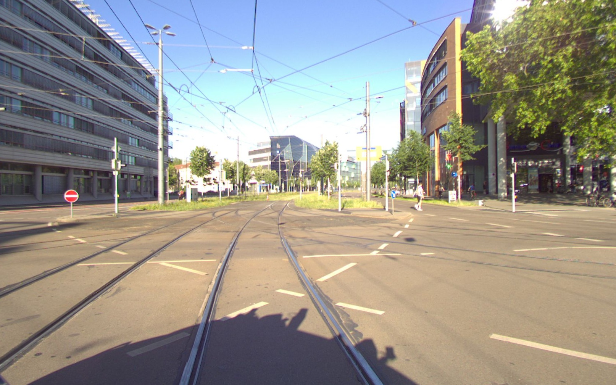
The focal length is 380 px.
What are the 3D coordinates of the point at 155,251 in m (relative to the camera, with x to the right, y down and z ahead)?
(-4.08, 1.53, 10.01)

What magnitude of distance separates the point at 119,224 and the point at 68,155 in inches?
1274

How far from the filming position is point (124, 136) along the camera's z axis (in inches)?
2384

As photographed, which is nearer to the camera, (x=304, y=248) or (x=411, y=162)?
(x=304, y=248)

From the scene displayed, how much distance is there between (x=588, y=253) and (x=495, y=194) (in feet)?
136

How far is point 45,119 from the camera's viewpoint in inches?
1594

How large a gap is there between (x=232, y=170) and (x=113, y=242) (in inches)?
1585

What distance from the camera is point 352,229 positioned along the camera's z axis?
16.1 metres

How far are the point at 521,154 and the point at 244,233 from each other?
162 feet

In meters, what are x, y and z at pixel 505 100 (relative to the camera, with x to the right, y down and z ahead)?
(15.96, -7.26, 31.55)

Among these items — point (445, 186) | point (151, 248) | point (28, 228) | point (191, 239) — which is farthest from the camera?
point (445, 186)

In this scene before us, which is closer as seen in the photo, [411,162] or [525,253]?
[525,253]

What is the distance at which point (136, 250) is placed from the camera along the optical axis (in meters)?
10.1

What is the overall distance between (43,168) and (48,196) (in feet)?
13.4

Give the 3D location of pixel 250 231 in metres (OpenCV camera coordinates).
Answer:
(-2.29, 1.51, 14.97)

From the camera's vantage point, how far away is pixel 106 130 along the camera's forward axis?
54.3 metres

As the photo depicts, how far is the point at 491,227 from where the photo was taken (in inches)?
643

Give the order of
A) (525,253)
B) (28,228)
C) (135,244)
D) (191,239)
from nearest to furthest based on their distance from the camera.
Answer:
1. (525,253)
2. (135,244)
3. (191,239)
4. (28,228)

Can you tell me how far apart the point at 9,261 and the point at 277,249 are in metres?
6.28

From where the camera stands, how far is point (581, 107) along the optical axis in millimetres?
25820

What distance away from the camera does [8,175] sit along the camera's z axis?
36534 mm

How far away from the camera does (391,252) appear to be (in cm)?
983

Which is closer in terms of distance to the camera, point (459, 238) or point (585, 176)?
point (459, 238)
